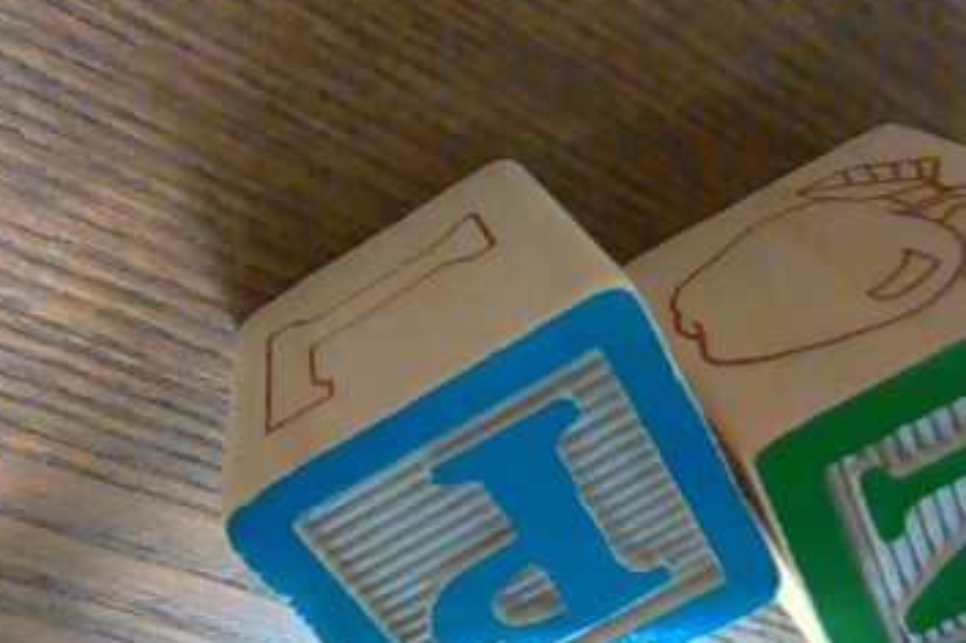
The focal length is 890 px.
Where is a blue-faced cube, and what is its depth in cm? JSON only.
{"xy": [491, 518], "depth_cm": 5.9}
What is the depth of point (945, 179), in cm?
7.0
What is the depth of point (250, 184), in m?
0.078
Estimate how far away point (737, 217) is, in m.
0.081
